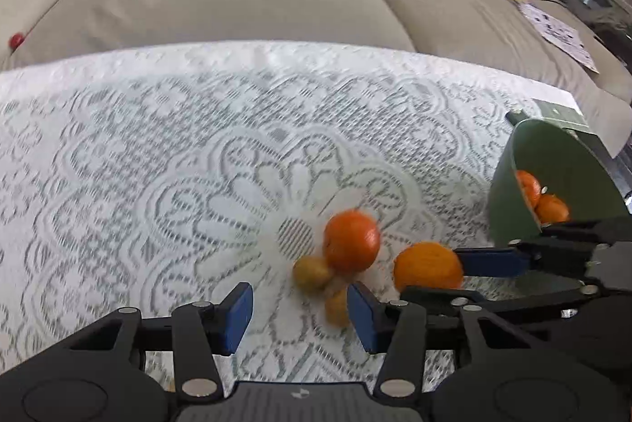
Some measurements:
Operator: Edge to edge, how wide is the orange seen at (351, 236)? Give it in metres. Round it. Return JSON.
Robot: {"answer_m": 0.04}
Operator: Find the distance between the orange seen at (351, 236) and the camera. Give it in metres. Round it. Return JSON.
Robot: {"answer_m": 0.22}
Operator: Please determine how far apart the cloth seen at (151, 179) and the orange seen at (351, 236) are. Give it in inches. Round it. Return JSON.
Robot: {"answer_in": 7}
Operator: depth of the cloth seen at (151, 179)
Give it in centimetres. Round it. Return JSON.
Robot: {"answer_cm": 27}
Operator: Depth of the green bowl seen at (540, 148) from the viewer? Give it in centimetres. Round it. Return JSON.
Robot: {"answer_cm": 29}
